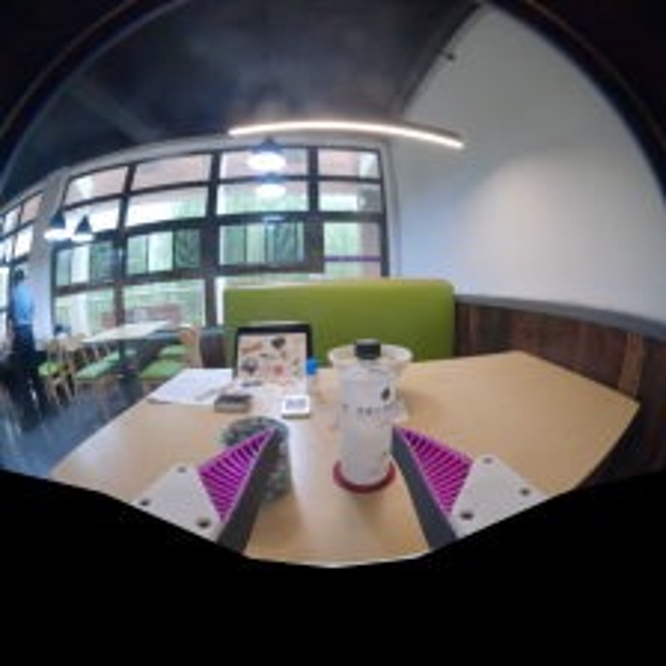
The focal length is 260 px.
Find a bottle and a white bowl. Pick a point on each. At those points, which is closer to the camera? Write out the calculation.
Bottle: pixel (367, 388), depth ≈ 26.1 cm
White bowl: pixel (399, 361), depth ≈ 58.6 cm
Comparison: 26.1 < 58.6
Closer: bottle
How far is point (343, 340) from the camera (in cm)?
140.9
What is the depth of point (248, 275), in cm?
301.5
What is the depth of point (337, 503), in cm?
27.0
